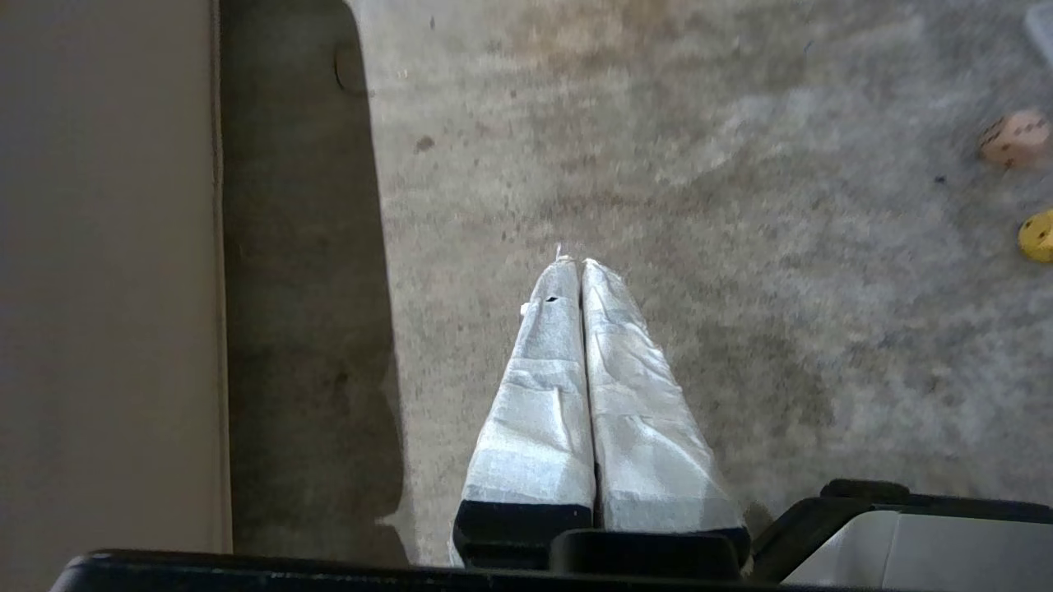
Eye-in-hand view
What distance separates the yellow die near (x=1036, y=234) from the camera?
Roughly 25 inches.

